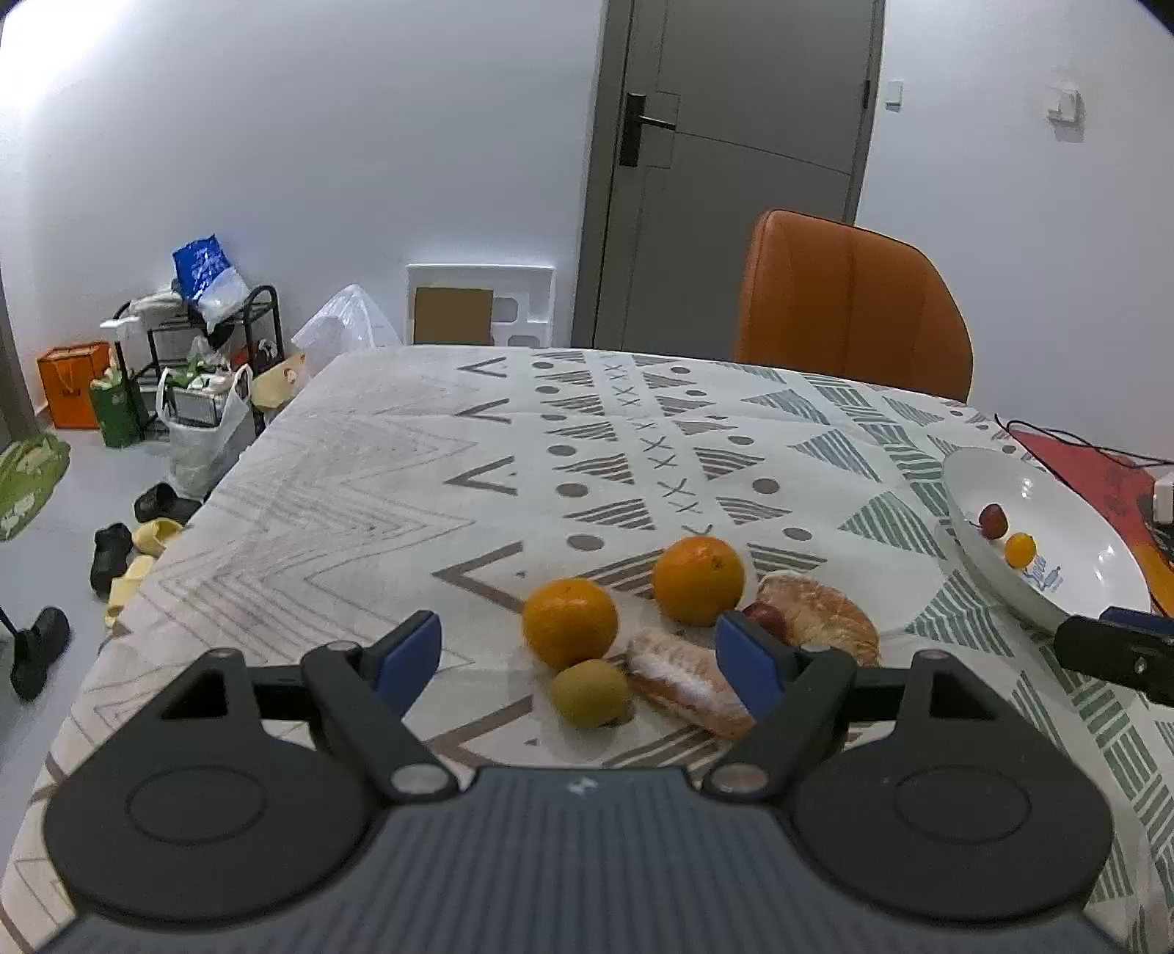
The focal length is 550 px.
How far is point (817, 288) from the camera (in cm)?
70.9
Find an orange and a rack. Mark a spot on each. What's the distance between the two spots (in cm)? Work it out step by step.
Orange: at (698, 577), depth: about 22.6 cm
Rack: at (258, 306), depth: about 146.7 cm
Offset across the image: about 126.0 cm
Depth offset = 146.7 - 22.6 = 124.1 cm
Straight-line distance = sqrt(offset across the image^2 + depth offset^2) = sqrt(126.0^2 + 124.1^2) = 176.9 cm
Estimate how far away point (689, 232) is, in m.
1.51
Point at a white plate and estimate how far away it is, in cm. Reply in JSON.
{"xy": [1037, 594], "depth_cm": 21.7}
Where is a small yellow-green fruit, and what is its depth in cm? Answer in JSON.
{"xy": [588, 693], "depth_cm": 18.5}
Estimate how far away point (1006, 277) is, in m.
0.88
